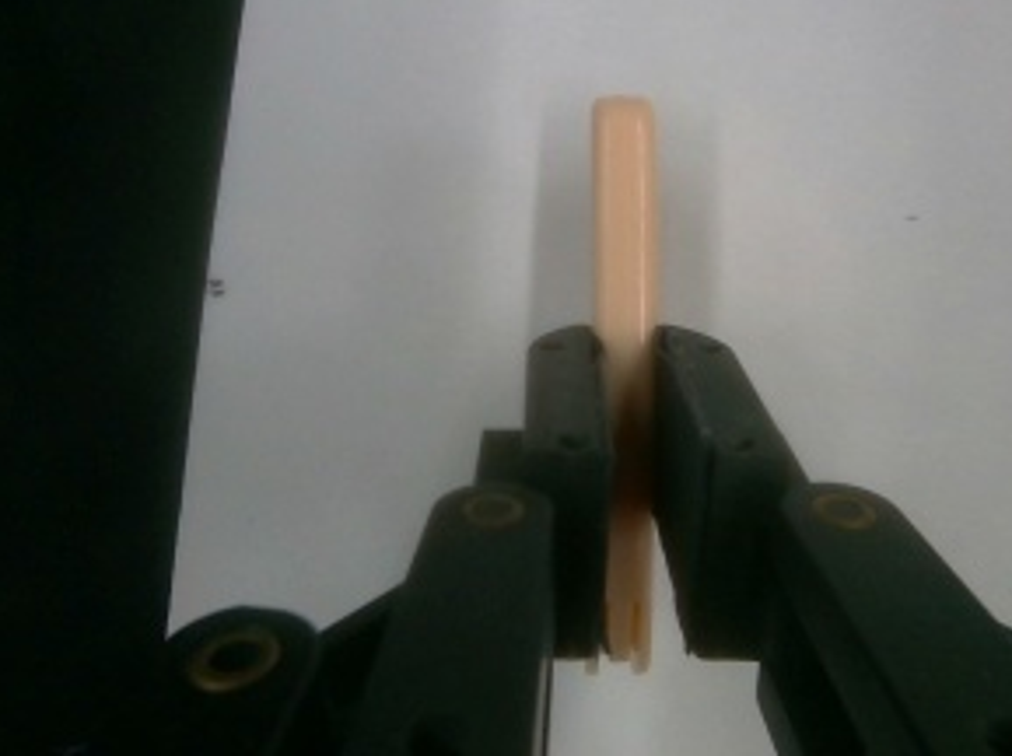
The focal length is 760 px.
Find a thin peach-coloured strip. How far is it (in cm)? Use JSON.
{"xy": [625, 211], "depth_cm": 8.9}
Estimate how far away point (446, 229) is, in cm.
13.1
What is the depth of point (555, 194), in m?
0.13
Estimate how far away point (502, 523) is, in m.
0.07
